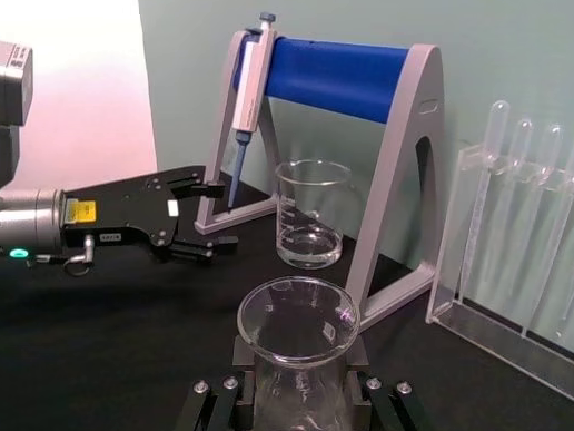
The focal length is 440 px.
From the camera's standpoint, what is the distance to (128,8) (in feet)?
3.072

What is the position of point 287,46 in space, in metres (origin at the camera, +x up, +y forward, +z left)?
(0.193, 0.496, -0.001)

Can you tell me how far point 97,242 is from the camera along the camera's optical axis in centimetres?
37.9

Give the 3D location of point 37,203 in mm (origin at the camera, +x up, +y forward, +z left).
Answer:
(10, 355, 206)

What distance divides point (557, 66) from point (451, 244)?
0.592ft

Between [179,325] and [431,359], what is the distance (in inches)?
9.72

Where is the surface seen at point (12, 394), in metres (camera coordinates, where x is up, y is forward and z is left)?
(-0.149, 0.359, 0.228)

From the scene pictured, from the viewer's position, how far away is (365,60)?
1.372 ft

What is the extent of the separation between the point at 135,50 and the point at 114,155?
252mm

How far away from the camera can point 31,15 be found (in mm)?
853

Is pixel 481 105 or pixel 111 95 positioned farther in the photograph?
pixel 111 95

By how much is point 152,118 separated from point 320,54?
2.345ft

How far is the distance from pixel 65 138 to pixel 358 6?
2.481 ft

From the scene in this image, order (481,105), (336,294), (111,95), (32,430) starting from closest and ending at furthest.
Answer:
(336,294)
(32,430)
(481,105)
(111,95)

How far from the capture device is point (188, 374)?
385mm

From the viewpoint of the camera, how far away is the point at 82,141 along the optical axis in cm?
100.5

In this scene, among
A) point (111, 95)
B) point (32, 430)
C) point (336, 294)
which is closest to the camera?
point (336, 294)

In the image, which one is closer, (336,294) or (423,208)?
(336,294)

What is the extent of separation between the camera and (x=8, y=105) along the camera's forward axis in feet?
0.893

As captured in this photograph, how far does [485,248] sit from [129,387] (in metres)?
0.371

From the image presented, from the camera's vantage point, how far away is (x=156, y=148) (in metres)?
1.103

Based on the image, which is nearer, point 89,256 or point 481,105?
point 89,256

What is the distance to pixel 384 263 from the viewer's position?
57.1 cm
